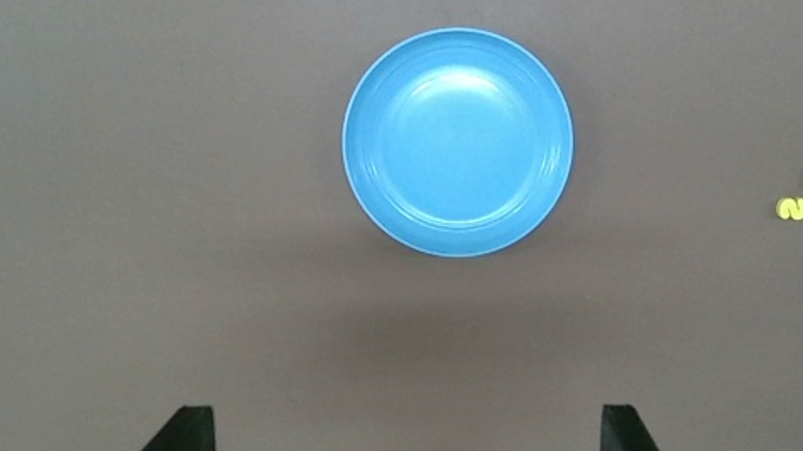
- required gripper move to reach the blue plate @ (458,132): right by 0.02 meters; up by 0.06 meters; forward by 0.42 meters
